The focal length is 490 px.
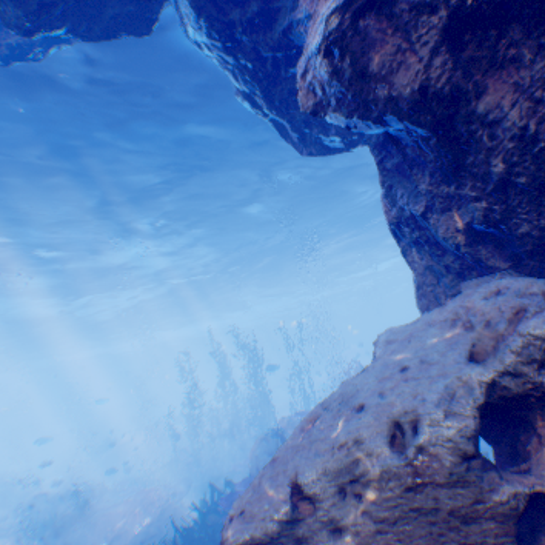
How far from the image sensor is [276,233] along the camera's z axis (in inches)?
1142

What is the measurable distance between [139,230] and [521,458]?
21.6 metres

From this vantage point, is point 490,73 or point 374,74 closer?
point 490,73

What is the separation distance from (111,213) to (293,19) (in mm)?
17063

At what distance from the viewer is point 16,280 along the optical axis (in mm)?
27611

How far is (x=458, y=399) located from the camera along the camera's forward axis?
3.63 meters

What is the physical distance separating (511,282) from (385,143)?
2029mm

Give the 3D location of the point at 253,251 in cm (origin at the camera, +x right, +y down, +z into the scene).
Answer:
(-107, -151, 3225)

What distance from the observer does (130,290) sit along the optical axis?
3565 centimetres

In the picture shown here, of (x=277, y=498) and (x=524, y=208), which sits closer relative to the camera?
(x=524, y=208)

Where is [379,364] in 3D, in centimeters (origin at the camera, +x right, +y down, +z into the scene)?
(103, 84, 468)

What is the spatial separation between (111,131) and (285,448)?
482 inches

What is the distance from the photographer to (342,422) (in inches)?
171

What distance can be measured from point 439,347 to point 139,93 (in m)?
11.2

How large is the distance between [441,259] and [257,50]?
3.37 meters

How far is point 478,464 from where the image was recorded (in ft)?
11.6

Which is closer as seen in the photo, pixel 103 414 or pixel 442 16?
pixel 442 16

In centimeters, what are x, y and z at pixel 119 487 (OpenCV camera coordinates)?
(-836, 1187, 3055)

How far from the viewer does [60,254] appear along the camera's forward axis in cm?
2479

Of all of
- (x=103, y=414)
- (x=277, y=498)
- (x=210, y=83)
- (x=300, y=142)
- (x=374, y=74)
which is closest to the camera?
(x=374, y=74)

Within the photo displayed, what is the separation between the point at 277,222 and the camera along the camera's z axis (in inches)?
1058

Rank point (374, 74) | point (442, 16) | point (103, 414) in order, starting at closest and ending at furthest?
point (442, 16), point (374, 74), point (103, 414)

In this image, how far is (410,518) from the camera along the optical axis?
365 cm
